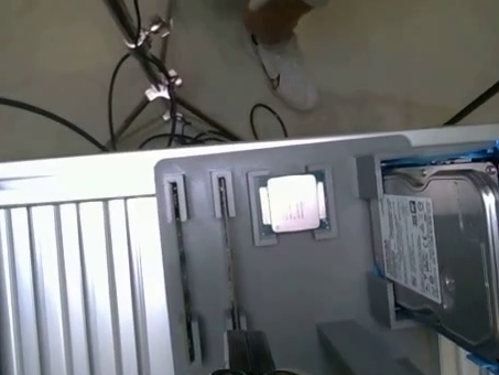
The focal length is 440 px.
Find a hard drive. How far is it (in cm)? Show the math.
Pixel: (455, 285)
Endpoints: (452, 165), (472, 351)
Size in the image = sqrt((472 - 452)^2 + (351 - 165)^2) = 187 px
Actual size: about 9.8 cm
Depth = focal length * actual size / size in the image = 440 * 9.8 / 187 = 23.1 cm
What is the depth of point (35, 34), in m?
1.19
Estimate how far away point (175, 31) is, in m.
1.20
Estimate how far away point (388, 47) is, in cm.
121.1
